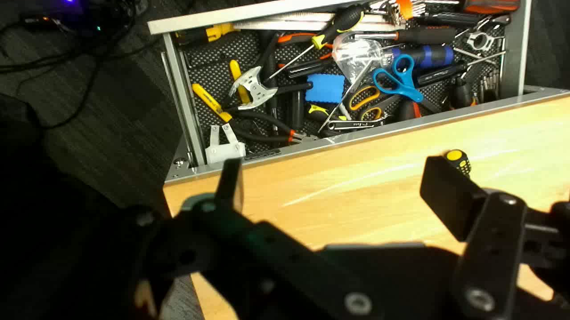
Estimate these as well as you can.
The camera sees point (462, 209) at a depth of 12.4 cm.
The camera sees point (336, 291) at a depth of 6.9 cm.
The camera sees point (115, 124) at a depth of 119.7 cm.
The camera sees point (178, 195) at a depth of 51.4 cm.
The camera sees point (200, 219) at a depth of 10.4 cm.
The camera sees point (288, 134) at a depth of 62.7 cm.
